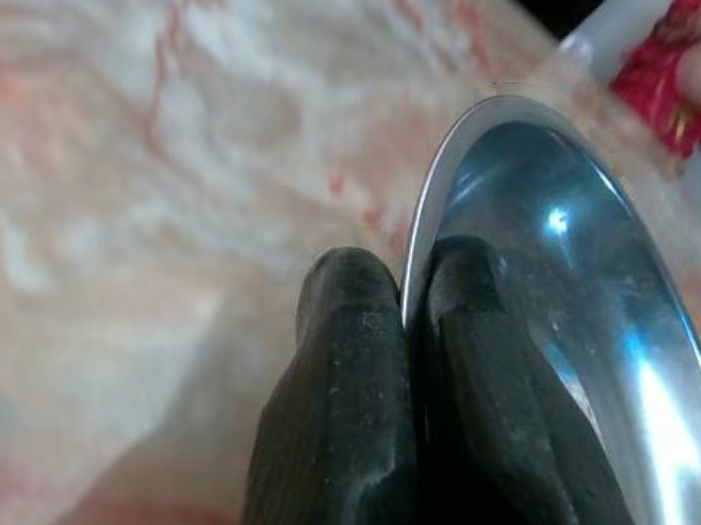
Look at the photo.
Query: Looking at this photo, what's the depth of the surface at (115, 344)?
Result: about 16.9 centimetres
Query: Looking at this photo, what's the depth of the surface at (678, 122)?
Result: about 112.2 centimetres
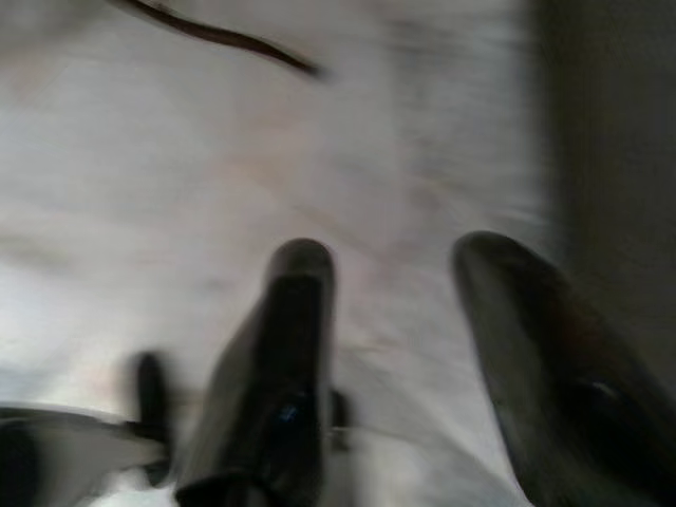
Query: Looking at this photo, what's the depth of the surface at (25, 158)?
Result: about 79.2 centimetres
Query: Looking at this photo, what's the depth of the surface at (33, 369)?
Result: about 64.2 centimetres
